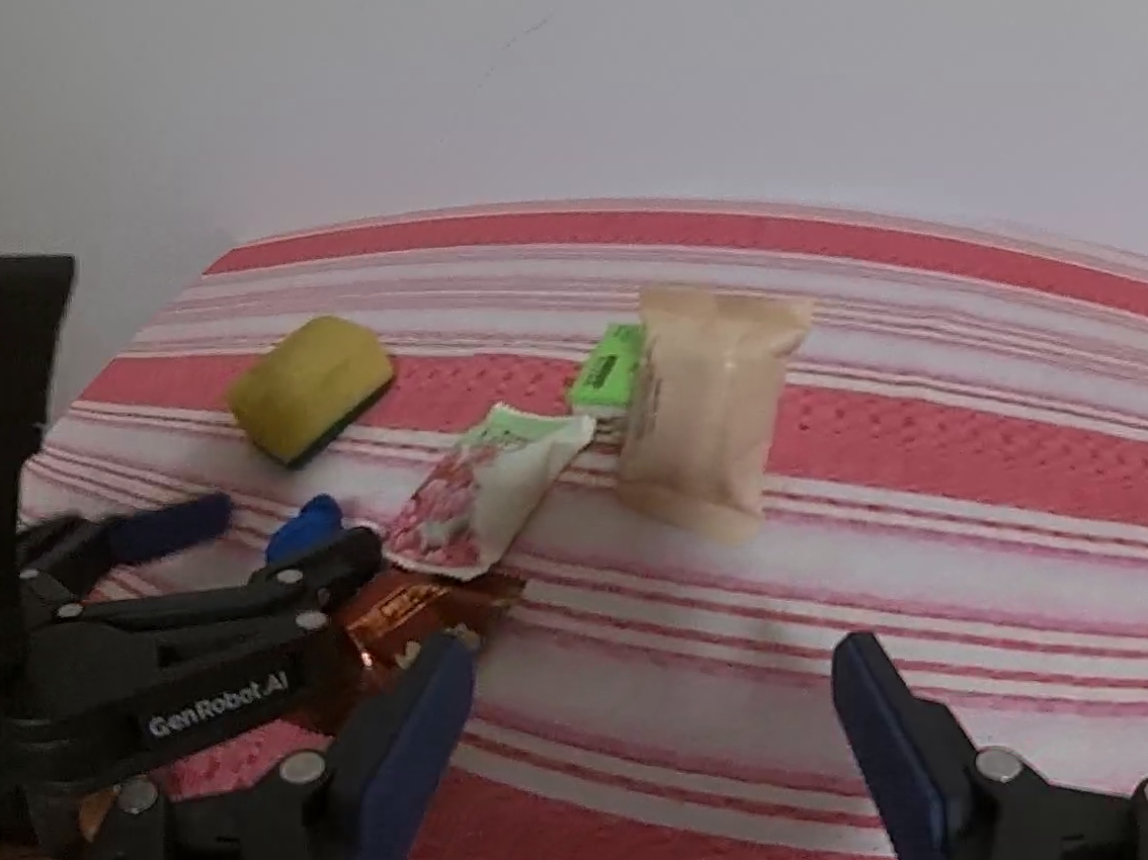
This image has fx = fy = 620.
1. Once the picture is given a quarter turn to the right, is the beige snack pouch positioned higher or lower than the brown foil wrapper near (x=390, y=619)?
lower
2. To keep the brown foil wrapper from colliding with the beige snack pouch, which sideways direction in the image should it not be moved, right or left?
right
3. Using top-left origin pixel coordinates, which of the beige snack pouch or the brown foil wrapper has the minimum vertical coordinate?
the beige snack pouch
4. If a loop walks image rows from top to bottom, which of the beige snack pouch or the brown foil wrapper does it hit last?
the brown foil wrapper
